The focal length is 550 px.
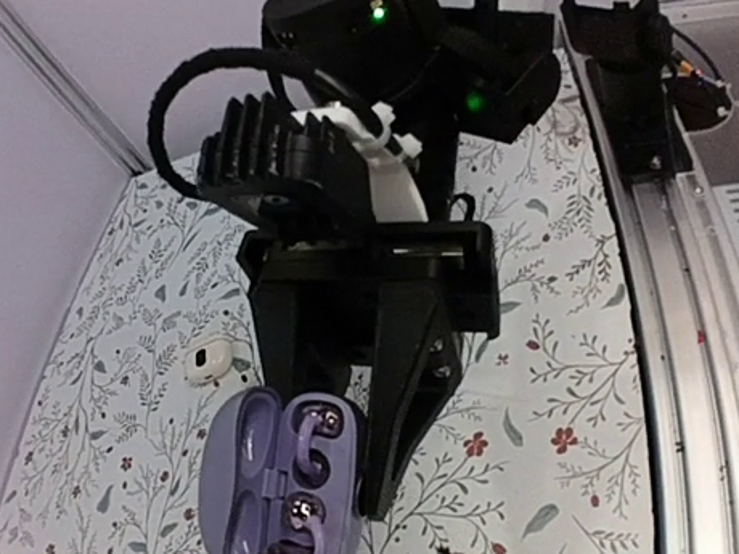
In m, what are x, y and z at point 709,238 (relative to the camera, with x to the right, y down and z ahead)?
(0.272, -0.033, 0.382)

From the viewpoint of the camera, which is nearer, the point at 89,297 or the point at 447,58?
the point at 447,58

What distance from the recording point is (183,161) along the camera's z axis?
2.680 ft

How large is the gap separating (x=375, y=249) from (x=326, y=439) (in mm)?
70

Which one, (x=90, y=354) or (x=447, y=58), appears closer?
(x=447, y=58)

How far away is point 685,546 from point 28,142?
3.006 feet

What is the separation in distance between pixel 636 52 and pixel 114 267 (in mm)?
686

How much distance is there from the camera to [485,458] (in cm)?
36.2

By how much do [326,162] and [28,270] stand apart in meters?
0.73

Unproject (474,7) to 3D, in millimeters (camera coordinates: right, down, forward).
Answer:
(53, -137, 252)

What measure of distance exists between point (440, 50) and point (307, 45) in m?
0.07

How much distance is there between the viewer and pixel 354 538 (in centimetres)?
16.3

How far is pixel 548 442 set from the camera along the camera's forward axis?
35.1 centimetres

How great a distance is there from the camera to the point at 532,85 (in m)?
0.26

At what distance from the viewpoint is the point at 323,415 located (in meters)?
0.17

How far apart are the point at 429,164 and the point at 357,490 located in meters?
0.14

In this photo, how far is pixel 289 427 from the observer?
0.556 feet

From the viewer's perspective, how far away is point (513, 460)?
13.93 inches

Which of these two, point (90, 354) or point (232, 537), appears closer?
point (232, 537)

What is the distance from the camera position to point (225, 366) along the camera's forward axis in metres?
0.50

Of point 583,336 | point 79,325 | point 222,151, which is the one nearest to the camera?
point 222,151

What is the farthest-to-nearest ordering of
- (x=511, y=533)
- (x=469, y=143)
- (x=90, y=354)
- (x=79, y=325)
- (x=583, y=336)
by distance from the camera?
(x=79, y=325), (x=90, y=354), (x=469, y=143), (x=583, y=336), (x=511, y=533)

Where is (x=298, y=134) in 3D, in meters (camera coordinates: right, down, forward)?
(-0.017, -0.035, 0.129)
